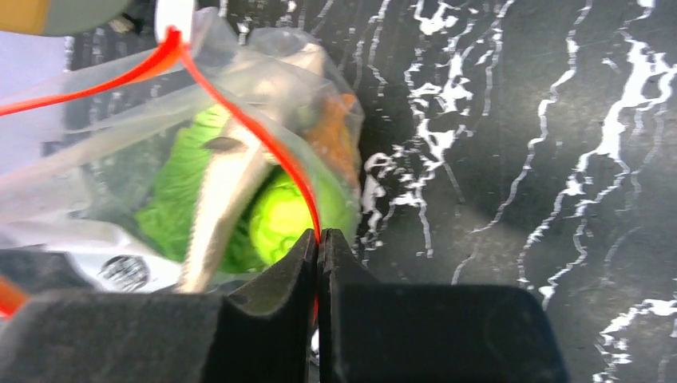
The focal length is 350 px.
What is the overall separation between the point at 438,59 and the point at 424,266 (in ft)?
0.504

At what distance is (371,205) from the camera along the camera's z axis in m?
0.287

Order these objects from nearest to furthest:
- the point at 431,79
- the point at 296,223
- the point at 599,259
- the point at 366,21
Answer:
the point at 296,223 → the point at 599,259 → the point at 431,79 → the point at 366,21

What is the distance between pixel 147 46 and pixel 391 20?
12.97 inches

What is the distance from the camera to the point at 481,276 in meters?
0.247

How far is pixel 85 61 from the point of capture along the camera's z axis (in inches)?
20.38

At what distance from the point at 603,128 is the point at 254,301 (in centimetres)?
22.4

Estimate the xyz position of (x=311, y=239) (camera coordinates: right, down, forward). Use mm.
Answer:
(-10, 16, 127)

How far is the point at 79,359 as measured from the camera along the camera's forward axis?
0.030 metres

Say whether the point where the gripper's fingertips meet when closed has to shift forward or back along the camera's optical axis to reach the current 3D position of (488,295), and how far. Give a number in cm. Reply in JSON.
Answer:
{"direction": "back", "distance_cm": 11.5}

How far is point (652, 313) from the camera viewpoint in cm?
19.8

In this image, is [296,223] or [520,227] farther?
[520,227]

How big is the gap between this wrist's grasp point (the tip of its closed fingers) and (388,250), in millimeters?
146

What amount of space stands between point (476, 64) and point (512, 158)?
0.223ft

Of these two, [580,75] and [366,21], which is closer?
[580,75]

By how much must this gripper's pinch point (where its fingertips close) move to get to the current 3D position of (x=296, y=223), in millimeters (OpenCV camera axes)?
(-14, -2, 36)

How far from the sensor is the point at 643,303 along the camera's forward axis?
200mm

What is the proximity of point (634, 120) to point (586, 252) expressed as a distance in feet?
0.265

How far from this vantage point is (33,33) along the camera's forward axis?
14.24 inches

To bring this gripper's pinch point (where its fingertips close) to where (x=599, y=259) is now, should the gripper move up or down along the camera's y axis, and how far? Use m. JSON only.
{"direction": "down", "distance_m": 0.022}

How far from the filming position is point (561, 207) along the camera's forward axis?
8.50 inches

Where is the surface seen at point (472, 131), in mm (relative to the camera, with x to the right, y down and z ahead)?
(92, -44, 239)

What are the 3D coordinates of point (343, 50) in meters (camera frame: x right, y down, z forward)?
(0.004, -0.119, 0.285)

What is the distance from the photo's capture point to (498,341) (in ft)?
0.103

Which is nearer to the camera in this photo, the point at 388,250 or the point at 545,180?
the point at 545,180

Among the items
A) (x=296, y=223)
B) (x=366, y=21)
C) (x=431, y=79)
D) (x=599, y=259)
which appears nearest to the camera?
(x=296, y=223)

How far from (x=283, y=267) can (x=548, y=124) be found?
19.9 cm
